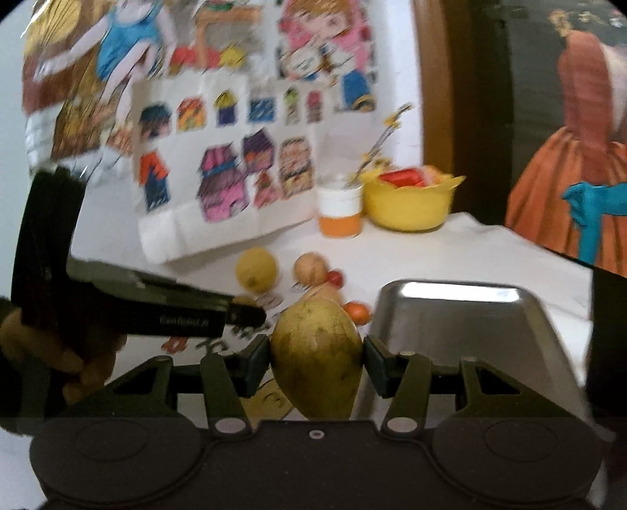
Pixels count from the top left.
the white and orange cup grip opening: 7.9 cm
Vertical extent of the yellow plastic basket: 10.1 cm
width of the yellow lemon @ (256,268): 5.4 cm
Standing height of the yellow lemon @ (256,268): 5.1 cm
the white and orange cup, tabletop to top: 10.0 cm
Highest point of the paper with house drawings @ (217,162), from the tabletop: 28.8 cm
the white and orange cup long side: 11.6 cm
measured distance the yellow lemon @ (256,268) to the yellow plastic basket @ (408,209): 28.9 cm
